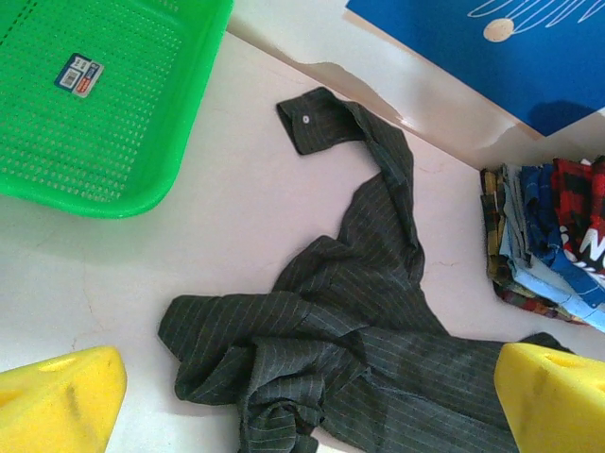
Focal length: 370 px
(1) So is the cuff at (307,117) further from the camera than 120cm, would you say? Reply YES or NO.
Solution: NO
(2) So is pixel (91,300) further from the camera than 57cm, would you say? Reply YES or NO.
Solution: NO
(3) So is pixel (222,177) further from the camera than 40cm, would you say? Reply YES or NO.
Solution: YES
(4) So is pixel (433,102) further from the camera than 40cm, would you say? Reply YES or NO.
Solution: YES
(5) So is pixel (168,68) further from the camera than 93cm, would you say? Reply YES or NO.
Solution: NO
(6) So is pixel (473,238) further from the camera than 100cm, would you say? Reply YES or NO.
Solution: NO
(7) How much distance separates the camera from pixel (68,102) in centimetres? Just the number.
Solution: 42.0
